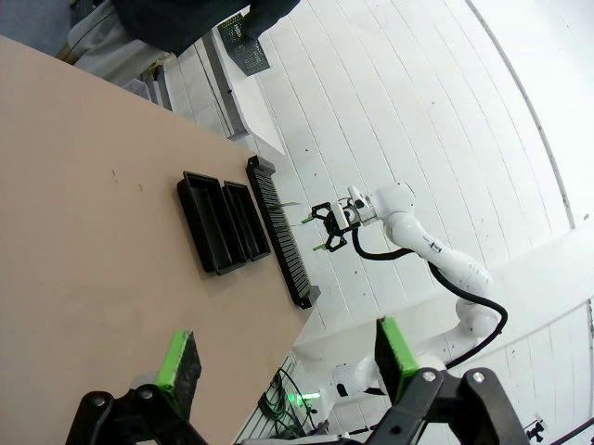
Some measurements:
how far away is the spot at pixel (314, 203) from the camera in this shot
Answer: about 2.17 m
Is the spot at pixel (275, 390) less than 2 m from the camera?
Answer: yep
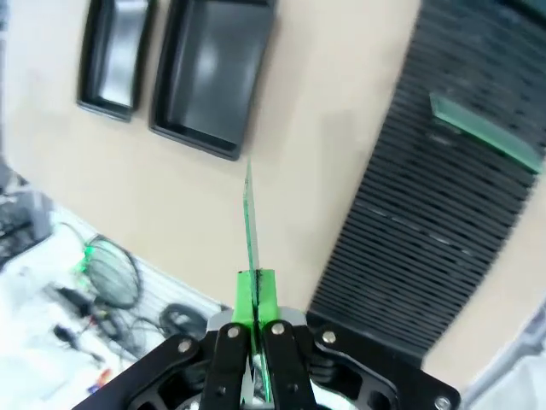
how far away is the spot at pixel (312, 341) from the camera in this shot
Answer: about 0.10 m
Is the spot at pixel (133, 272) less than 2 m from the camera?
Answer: yep
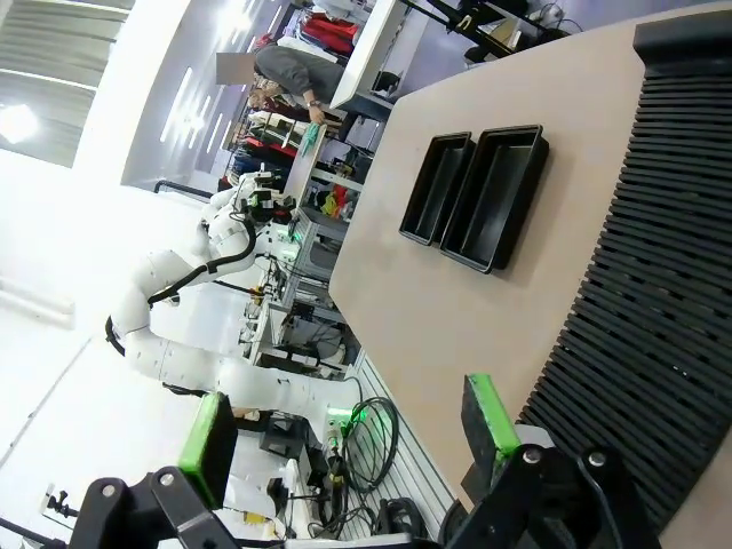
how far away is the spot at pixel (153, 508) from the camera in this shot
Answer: about 0.08 m
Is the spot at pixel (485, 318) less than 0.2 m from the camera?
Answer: nope
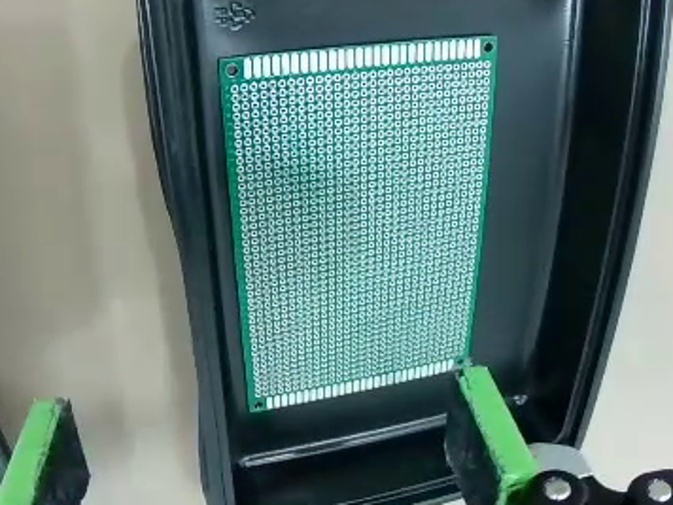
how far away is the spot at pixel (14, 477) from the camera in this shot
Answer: about 0.11 m
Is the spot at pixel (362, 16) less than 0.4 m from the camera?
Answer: yep
